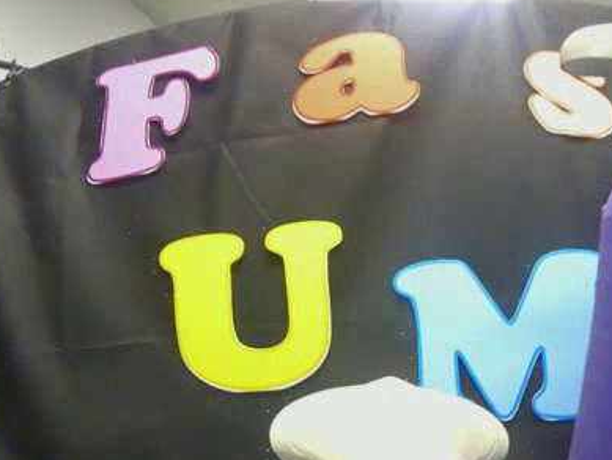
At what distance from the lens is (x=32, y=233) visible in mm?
879

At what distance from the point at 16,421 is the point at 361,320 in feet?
2.163

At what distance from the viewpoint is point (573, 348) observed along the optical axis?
71.6 centimetres

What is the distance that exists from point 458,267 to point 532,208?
17.6 cm

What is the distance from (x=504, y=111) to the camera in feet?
2.881

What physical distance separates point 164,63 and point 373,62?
0.409m

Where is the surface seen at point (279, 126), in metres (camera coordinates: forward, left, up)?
(0.941, 0.055, 0.220)

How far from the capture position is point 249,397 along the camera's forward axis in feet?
2.626

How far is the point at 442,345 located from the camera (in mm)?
766

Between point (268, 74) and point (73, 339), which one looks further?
point (268, 74)

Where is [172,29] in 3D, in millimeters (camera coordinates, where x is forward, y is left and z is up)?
(1020, 304, 518)

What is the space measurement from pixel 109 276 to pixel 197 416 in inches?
12.45

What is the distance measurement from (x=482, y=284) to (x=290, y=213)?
1.141 ft

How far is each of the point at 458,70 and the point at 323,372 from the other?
2.233ft

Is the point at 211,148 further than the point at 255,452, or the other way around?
the point at 211,148

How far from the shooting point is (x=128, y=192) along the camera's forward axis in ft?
2.989

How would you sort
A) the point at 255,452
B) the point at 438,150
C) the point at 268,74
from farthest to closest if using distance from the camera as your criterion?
the point at 268,74 > the point at 438,150 > the point at 255,452

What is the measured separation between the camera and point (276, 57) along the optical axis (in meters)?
0.985

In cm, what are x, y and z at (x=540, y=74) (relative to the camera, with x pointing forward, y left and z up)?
(89.3, -41.3, 37.4)

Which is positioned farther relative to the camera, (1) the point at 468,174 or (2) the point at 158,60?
(2) the point at 158,60

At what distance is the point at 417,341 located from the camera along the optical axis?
0.787 meters

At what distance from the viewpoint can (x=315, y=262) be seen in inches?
33.73

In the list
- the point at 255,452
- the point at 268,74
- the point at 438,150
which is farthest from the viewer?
the point at 268,74
